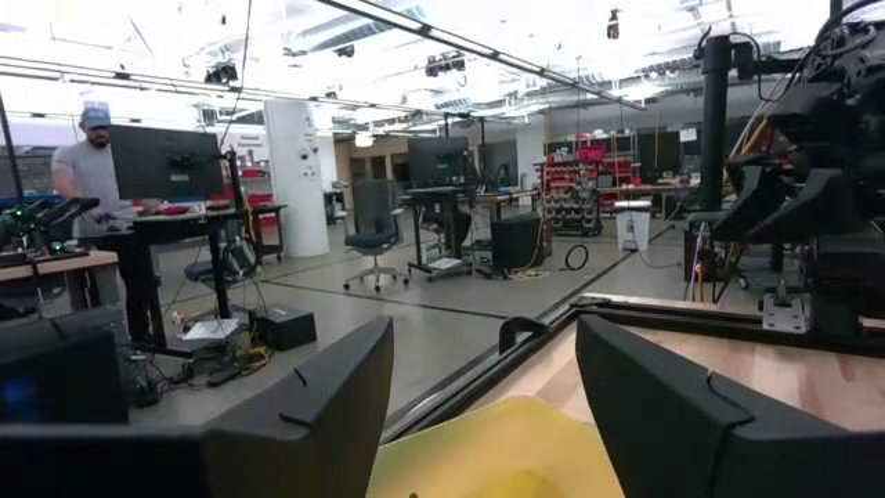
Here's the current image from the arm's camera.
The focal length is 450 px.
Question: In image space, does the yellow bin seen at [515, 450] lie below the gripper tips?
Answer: Yes.

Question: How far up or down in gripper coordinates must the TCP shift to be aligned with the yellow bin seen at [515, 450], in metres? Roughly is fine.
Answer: Down 0.26 metres.

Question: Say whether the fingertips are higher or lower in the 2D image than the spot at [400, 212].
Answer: Lower.

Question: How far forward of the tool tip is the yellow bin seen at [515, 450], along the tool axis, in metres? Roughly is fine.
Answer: Around 0.23 metres.

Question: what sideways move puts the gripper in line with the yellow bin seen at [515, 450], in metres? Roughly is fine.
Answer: Right 0.05 metres.

